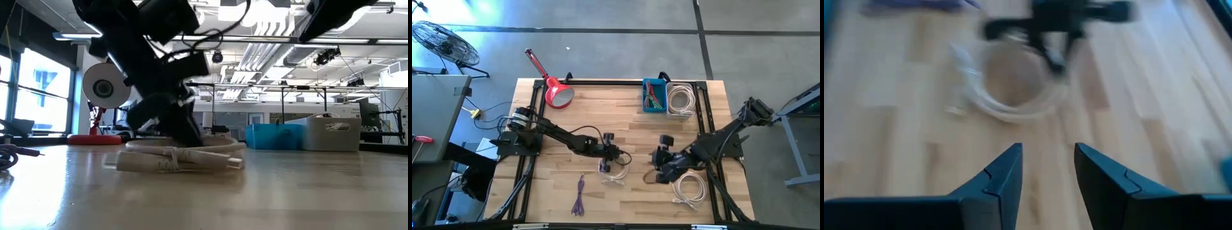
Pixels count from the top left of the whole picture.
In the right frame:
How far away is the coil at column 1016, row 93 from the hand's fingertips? About 21.4 centimetres.
